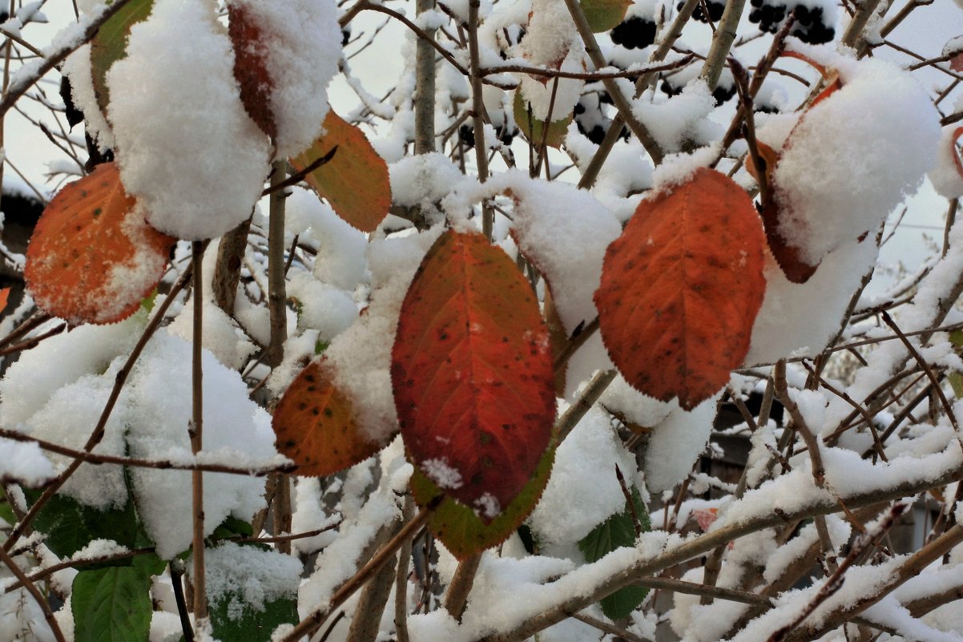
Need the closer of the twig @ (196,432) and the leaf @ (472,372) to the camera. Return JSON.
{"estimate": "leaf"}
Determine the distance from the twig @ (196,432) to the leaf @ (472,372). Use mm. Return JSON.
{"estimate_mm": 94}
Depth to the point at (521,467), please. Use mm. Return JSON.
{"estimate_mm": 208}
